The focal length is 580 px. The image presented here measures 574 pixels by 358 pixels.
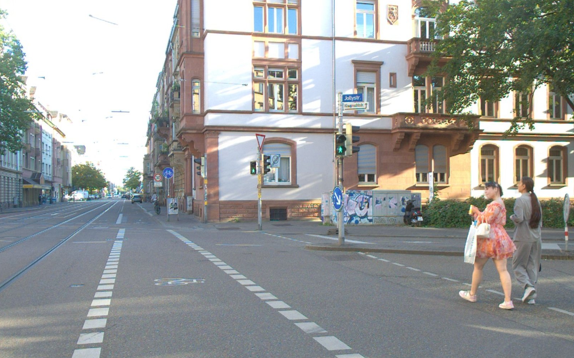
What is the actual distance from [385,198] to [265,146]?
7307 mm

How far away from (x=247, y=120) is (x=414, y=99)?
9.94m

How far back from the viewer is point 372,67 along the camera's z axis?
32945 mm

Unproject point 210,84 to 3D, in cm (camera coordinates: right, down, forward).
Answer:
(-404, -479, 3066)

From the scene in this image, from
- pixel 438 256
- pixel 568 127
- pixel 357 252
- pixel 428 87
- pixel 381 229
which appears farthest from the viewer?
pixel 568 127

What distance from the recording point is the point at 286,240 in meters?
19.6

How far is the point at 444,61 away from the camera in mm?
34006

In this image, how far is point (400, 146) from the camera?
33.3 meters

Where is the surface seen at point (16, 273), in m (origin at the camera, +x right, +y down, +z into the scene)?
(-5.47, 1.82, 11.62)

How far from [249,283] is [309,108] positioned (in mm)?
22987

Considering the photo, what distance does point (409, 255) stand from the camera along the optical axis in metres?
14.0

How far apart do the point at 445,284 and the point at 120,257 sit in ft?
25.0

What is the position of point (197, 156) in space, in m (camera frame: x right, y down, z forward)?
(-5.31, -1.31, 34.43)

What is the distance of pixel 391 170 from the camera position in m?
33.1

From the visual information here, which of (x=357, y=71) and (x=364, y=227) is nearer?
(x=364, y=227)

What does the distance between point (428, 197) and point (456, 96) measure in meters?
5.14

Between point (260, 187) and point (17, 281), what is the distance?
52.1 ft

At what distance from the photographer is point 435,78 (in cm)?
3686

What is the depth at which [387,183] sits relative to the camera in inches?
1302

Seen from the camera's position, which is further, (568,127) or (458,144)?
(568,127)

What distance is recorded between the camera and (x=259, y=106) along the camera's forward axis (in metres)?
36.6

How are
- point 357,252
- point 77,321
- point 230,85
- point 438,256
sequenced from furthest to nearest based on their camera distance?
point 230,85 > point 357,252 > point 438,256 > point 77,321

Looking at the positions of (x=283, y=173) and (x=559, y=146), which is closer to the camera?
(x=283, y=173)
